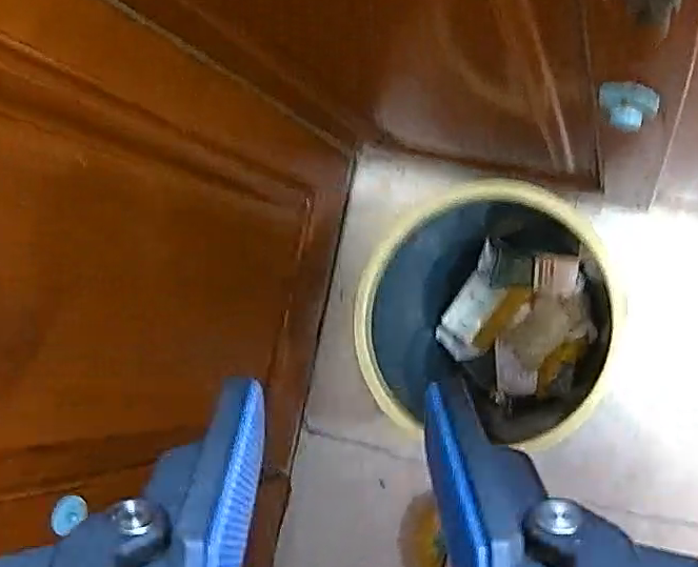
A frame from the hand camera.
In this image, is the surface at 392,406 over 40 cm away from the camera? yes
